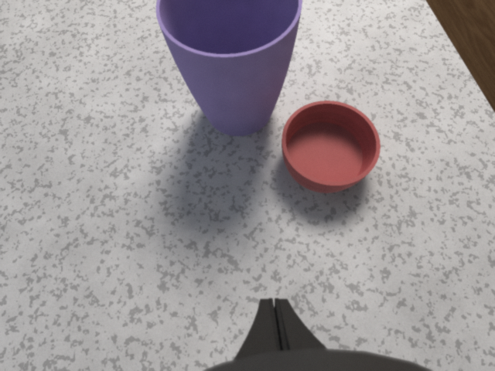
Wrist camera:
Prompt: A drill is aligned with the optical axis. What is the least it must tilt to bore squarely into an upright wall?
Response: 68 degrees

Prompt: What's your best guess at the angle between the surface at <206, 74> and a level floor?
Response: 87 degrees

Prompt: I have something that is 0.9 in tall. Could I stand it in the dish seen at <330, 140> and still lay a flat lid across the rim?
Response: No

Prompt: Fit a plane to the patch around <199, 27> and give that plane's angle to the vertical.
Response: 6 degrees

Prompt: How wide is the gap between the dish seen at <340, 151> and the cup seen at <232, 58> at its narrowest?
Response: 0.4 in

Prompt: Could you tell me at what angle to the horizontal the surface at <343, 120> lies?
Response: 80 degrees

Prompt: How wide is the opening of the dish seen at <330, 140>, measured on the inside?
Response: 1.9 in

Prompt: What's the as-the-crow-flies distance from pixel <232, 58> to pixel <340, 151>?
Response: 3.5 in

